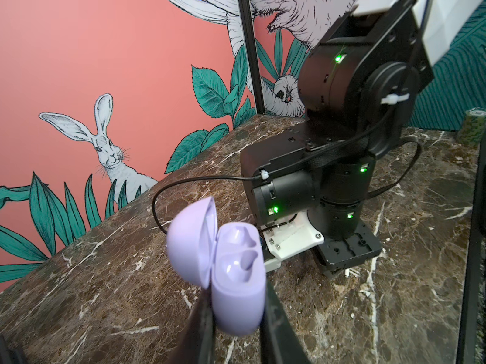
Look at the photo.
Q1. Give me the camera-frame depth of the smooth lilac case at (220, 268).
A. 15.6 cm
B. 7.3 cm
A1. B

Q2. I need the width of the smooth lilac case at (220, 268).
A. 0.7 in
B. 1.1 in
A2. B

